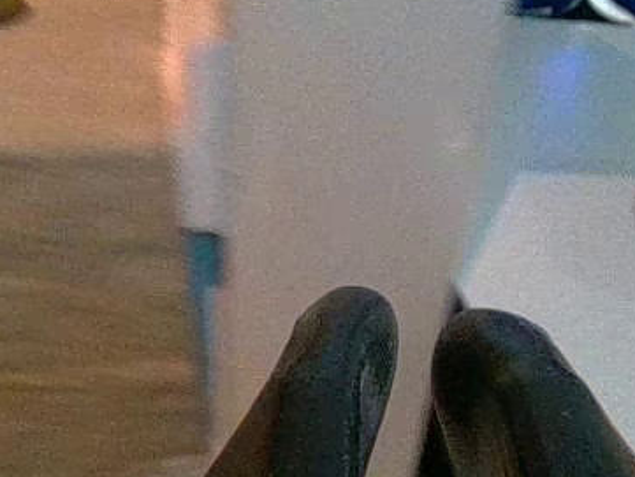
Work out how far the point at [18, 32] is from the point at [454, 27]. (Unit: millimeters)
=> 217 mm
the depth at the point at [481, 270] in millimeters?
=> 343 mm
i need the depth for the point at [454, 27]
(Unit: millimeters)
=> 242 mm
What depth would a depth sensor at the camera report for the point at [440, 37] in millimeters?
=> 243 mm
